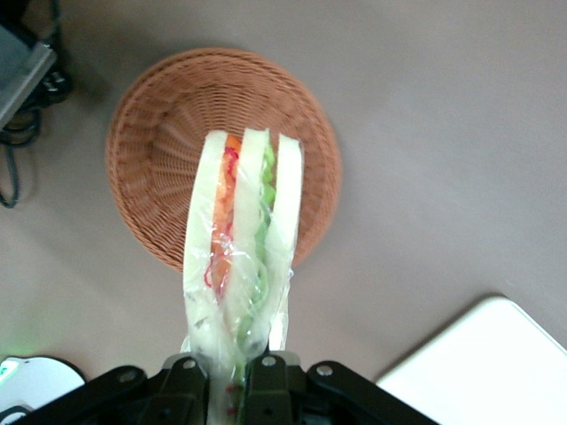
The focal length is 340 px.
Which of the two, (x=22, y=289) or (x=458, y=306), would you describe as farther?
(x=22, y=289)

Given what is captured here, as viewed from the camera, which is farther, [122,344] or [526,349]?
[122,344]

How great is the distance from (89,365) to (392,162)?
24.25 inches

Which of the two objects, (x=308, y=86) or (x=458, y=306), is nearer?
(x=308, y=86)

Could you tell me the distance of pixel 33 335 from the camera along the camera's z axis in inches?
23.62

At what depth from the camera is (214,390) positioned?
11.6 cm

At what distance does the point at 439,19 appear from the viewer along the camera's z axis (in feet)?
1.298

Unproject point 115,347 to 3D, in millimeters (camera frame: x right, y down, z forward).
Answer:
(-296, 227, 594)

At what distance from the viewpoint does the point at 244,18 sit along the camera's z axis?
16.27 inches

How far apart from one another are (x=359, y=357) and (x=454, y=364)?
14.8 cm

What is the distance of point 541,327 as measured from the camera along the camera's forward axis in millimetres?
507

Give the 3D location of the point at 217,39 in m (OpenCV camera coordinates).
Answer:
(-0.085, -0.220, 0.424)

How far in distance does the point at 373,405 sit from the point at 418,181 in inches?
16.04

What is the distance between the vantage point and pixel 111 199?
506 mm

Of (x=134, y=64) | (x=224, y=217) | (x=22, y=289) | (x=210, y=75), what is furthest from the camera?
(x=22, y=289)

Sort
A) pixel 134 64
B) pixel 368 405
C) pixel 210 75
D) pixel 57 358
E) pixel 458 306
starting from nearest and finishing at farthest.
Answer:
pixel 368 405 < pixel 210 75 < pixel 134 64 < pixel 458 306 < pixel 57 358

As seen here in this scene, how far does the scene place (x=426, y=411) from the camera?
0.571m

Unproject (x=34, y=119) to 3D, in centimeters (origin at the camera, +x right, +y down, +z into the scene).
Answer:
(-34.6, -13.4, 47.1)

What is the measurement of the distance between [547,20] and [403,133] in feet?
0.625

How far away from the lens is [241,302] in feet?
0.428

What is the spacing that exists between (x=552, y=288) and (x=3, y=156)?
0.812 metres

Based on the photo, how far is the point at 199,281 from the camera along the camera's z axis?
133 millimetres

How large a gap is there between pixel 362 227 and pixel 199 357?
0.390 m
